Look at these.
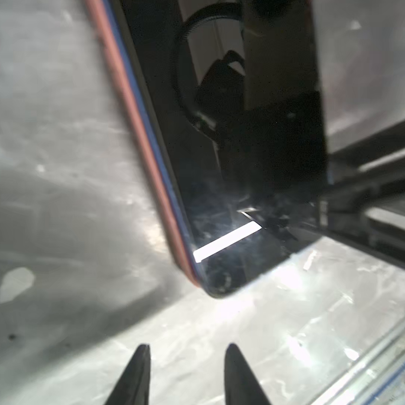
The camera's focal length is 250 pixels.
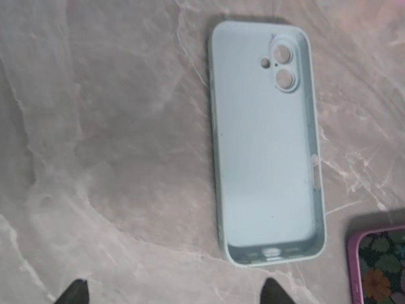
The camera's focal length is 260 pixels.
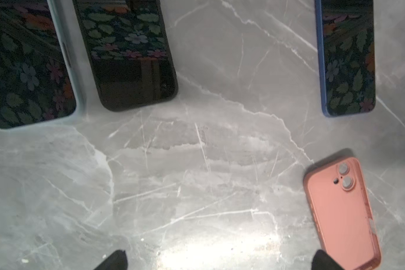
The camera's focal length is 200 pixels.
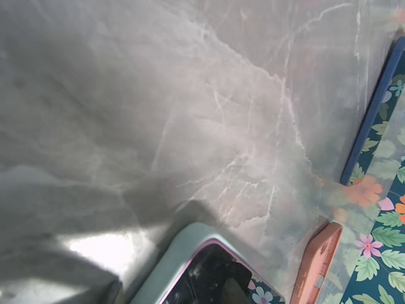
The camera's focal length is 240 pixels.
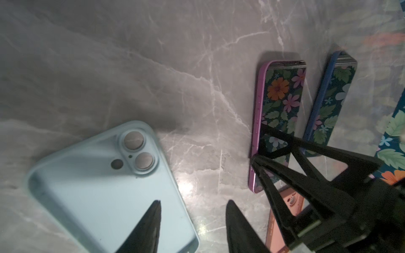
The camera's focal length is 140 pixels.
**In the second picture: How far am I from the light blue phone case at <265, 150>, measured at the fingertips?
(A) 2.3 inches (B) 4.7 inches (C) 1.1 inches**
B

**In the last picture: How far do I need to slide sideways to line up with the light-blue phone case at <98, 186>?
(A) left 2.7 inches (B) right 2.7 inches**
A

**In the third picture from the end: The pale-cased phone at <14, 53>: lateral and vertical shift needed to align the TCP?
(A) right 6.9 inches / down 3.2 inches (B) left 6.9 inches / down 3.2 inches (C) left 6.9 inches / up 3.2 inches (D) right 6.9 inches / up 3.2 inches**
C

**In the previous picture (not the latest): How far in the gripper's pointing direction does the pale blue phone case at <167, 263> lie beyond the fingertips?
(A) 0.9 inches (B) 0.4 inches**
B

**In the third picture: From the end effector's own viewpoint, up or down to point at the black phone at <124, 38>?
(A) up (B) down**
A

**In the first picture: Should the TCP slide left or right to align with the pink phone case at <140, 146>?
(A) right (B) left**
B

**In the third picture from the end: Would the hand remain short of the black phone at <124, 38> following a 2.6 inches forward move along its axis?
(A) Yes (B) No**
A

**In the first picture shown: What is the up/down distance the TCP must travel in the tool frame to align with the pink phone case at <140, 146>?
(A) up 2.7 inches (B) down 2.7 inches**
A

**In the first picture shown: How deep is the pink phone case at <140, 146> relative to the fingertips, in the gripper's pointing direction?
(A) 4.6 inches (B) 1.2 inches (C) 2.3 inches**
B

